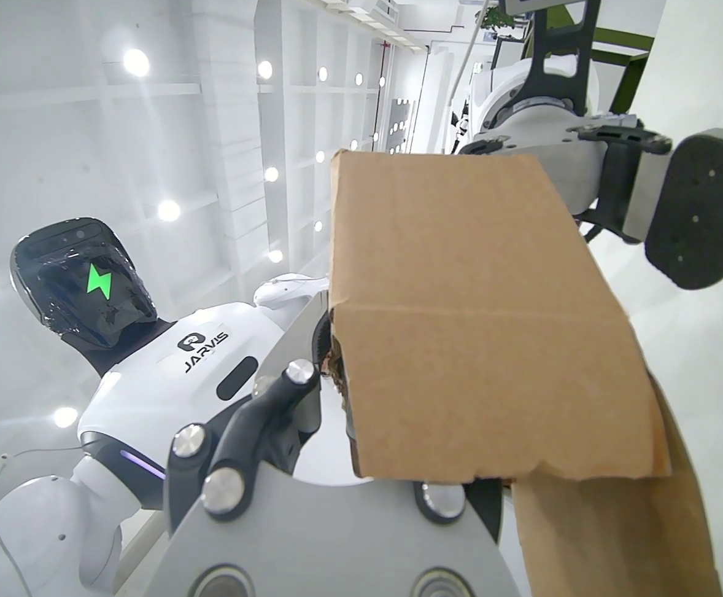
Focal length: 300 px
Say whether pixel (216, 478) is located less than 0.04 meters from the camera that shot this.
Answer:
No
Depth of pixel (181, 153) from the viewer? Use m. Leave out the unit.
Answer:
3.95
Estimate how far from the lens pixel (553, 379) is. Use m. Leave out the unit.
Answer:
0.06
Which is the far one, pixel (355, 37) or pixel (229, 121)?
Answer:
pixel (355, 37)
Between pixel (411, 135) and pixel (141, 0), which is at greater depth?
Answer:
pixel (411, 135)
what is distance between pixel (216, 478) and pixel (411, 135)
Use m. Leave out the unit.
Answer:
7.33
